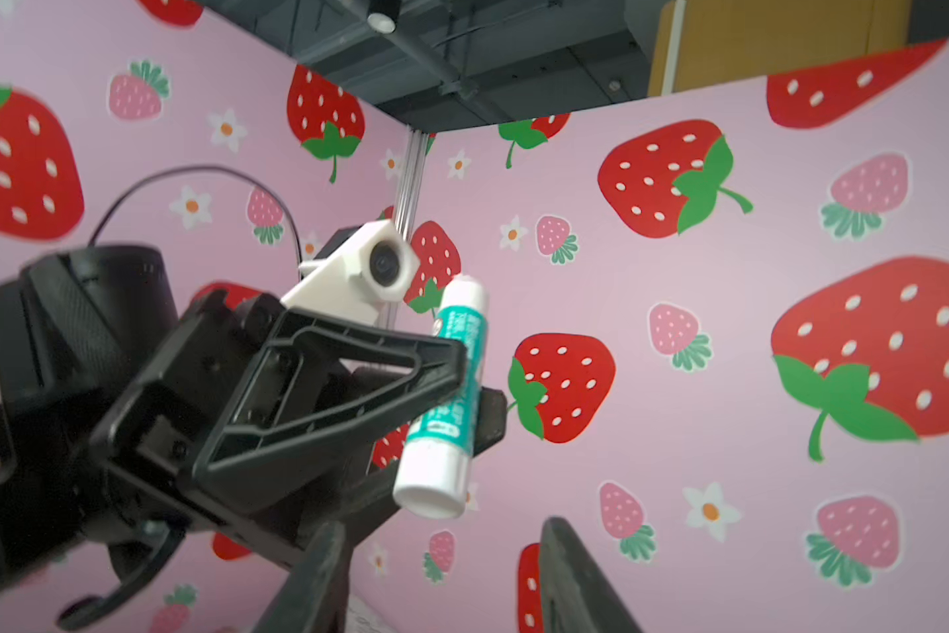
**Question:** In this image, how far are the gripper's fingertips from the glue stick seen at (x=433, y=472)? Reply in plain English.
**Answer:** That's about 19 mm.

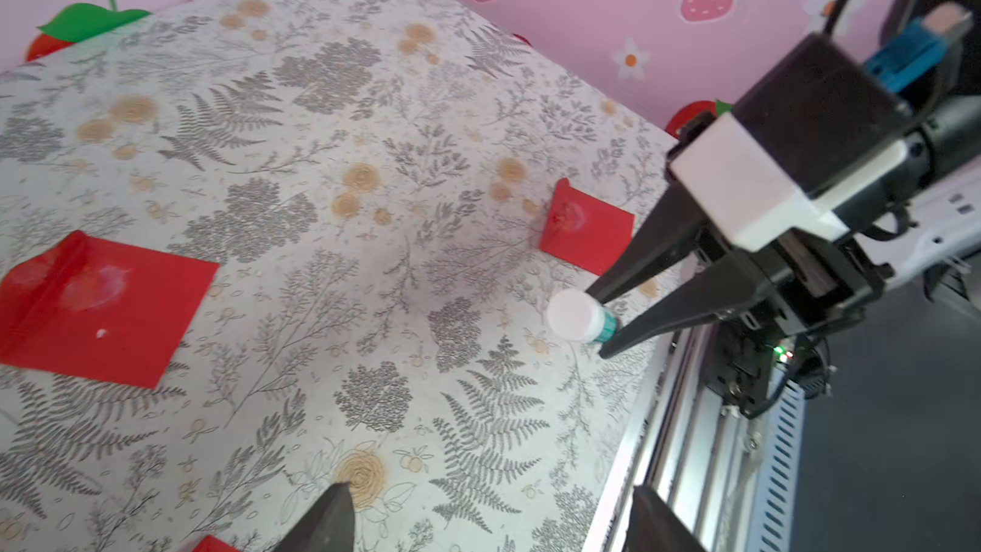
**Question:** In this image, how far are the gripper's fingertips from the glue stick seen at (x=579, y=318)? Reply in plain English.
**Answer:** That's about 95 mm.

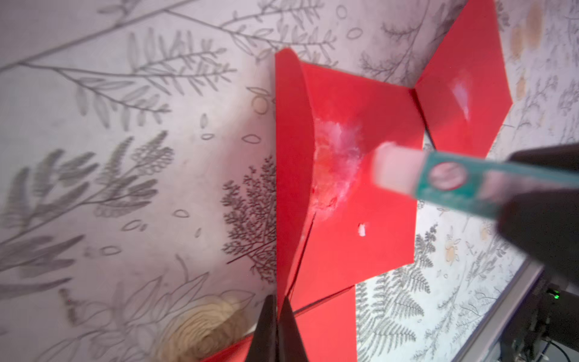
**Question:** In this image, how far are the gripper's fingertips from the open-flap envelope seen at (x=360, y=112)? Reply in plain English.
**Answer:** That's about 95 mm.

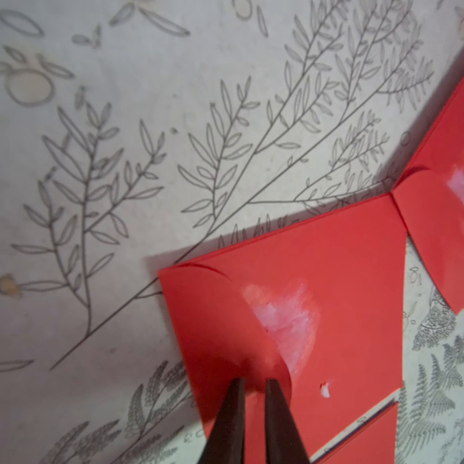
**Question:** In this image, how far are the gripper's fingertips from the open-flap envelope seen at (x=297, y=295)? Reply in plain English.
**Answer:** That's about 34 mm.

